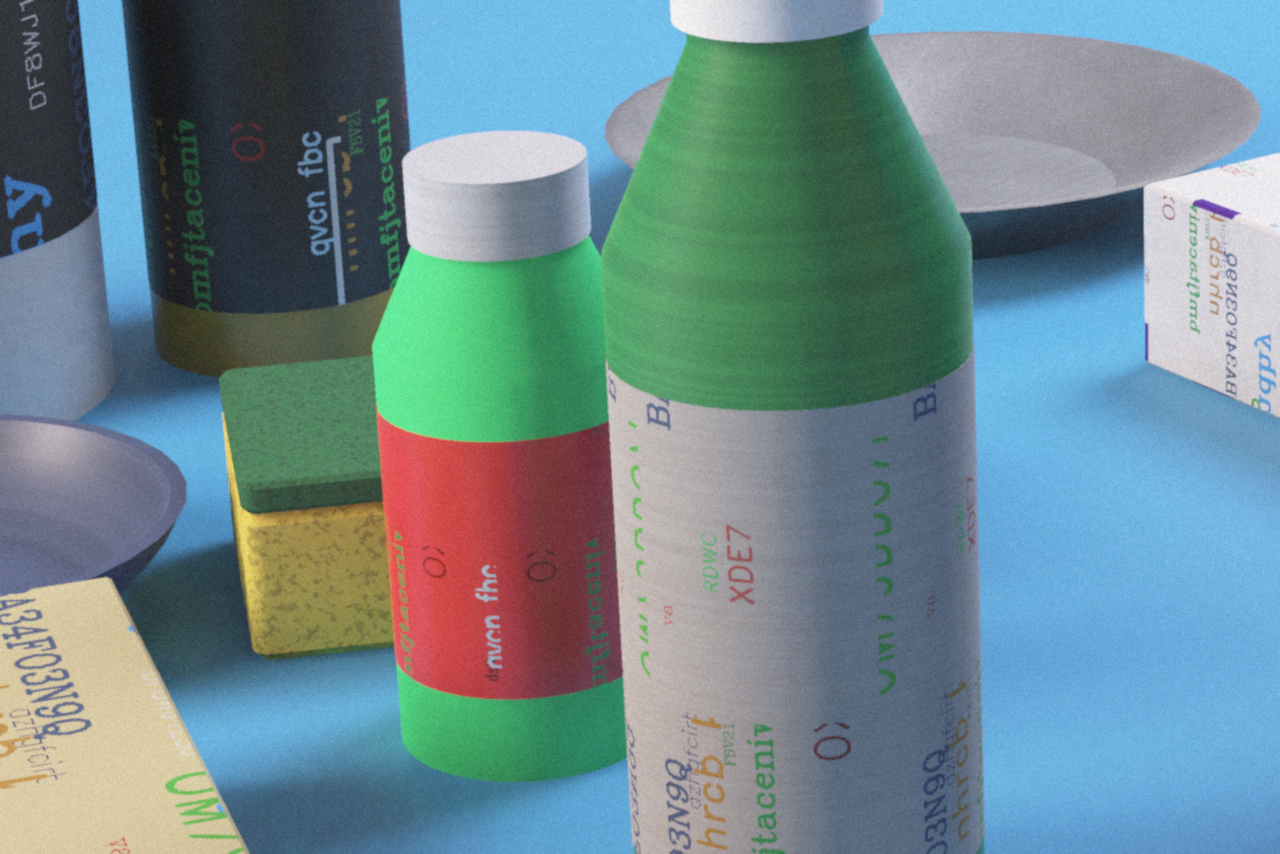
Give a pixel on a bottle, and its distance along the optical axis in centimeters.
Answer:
(501, 465), 65.5 centimeters

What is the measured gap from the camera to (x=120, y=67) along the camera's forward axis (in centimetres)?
112.0

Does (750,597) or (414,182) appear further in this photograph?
(414,182)

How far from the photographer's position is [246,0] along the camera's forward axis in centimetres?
84.1

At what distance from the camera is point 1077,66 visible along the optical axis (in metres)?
1.010

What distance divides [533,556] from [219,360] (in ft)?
0.739

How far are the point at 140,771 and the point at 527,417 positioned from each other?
97mm

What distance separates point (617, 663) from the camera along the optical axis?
0.675 m

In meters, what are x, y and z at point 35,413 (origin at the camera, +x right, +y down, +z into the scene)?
(-0.125, -0.003, 0.842)

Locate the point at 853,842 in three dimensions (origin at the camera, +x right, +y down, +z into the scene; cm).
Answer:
(3.1, 6.0, 59.0)

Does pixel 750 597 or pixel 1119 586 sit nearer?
pixel 750 597

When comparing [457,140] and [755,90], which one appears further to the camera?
[457,140]

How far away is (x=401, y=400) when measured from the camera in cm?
66.0

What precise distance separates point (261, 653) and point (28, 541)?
0.071 metres

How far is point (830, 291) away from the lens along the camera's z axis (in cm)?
56.2

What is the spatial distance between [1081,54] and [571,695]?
38.7cm

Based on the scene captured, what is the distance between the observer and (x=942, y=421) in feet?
1.896

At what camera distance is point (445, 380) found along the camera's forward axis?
652 mm
